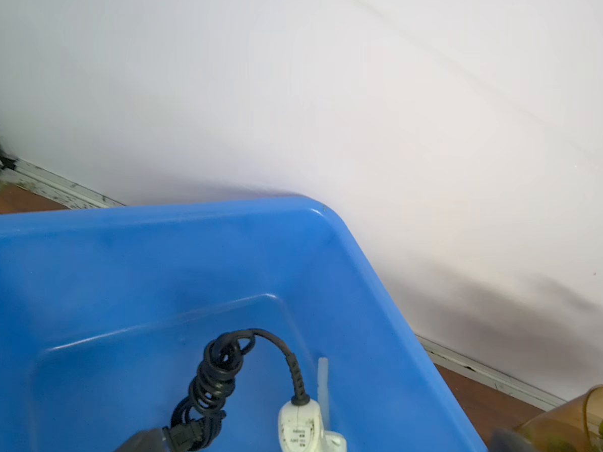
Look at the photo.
Work out how much the end effector should move sideways and vertically to point at the white glue gun located at (x=313, y=447).
(a) left by 0.4 centimetres, up by 14.3 centimetres
(b) left by 0.4 centimetres, down by 14.3 centimetres
-> (b)
